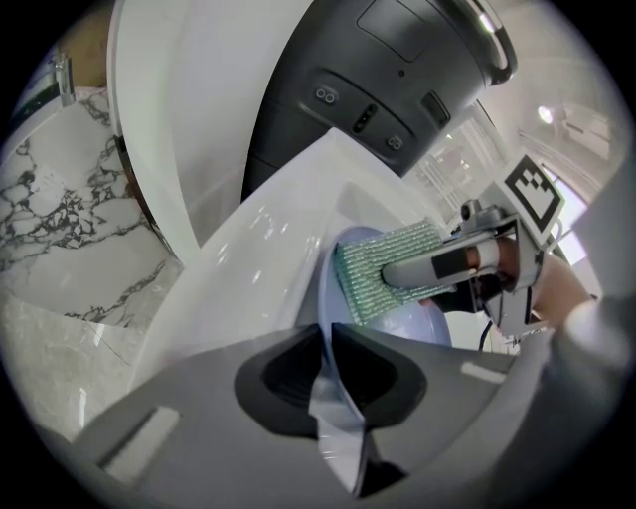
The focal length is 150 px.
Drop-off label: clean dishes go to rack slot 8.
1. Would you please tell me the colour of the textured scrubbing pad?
Green and white
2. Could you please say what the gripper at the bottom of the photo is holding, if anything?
It is holding the edge of a pale blue dish that looks like a plate or shallow bowl.
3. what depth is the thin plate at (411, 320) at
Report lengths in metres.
0.19
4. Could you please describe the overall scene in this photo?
This is a wide, fisheye view of an indoor space with a glossy white basin in the middle and a large dark machine-like object behind it. Two grippers are working over the basin, as if something is being washed. A white surface with dark marble veining is visible on the left.
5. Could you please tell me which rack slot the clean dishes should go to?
Slot 8
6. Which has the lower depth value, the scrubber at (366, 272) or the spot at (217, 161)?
scrubber at (366, 272)
